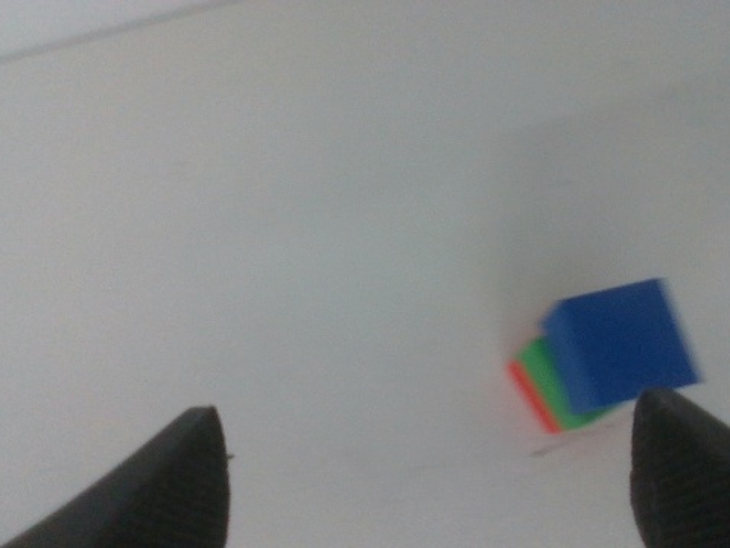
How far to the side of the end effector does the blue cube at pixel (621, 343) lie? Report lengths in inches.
right 3.6 in
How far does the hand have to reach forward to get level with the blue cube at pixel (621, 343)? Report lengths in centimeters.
18.5 cm
